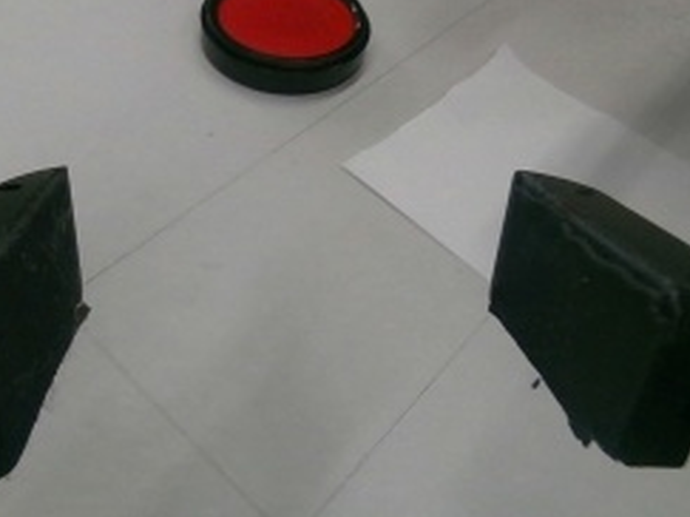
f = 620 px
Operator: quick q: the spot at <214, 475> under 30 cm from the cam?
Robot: yes
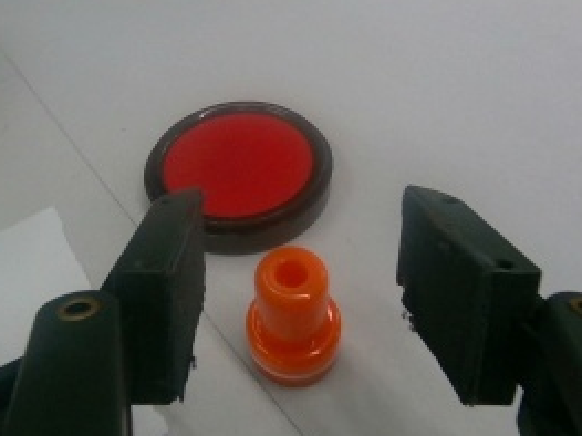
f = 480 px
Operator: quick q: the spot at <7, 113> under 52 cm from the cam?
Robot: yes
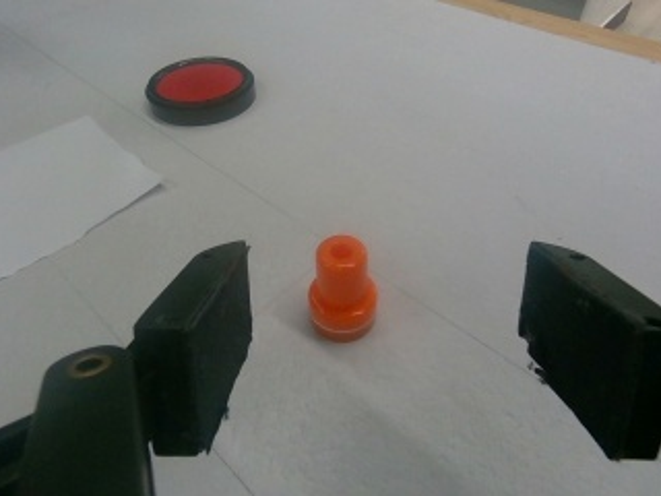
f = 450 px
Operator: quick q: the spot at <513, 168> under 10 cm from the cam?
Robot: no
